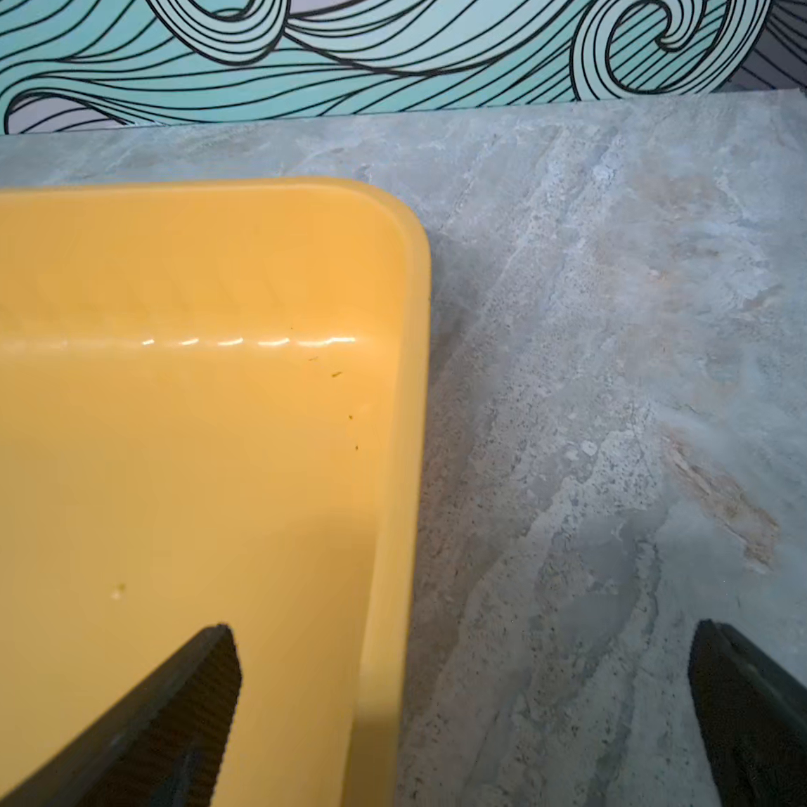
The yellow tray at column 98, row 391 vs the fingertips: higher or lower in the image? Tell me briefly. In the image, the yellow tray at column 98, row 391 appears higher than the fingertips.
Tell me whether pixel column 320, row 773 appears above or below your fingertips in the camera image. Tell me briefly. In the camera image, pixel column 320, row 773 is below the fingertips.
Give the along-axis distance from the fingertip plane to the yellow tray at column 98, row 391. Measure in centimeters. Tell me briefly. Around 11.2 cm to go.
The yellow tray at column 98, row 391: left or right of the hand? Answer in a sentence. Pretty sure it's left.
